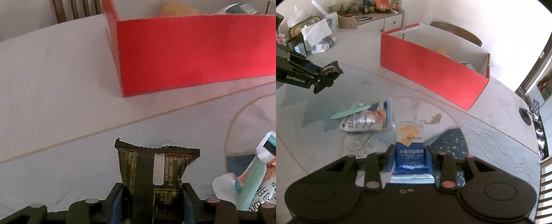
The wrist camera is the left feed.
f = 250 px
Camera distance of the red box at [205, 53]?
Approx. 27.6 cm

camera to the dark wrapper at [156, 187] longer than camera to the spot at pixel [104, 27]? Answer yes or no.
No

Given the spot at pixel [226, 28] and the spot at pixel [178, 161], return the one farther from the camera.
The spot at pixel [226, 28]

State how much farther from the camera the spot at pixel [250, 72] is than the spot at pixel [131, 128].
Approx. 4.3 cm

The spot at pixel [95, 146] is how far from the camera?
Approx. 25.9 cm

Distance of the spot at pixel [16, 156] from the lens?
Approx. 25.4 cm

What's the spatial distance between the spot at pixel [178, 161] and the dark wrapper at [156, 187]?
Approx. 1.7 cm

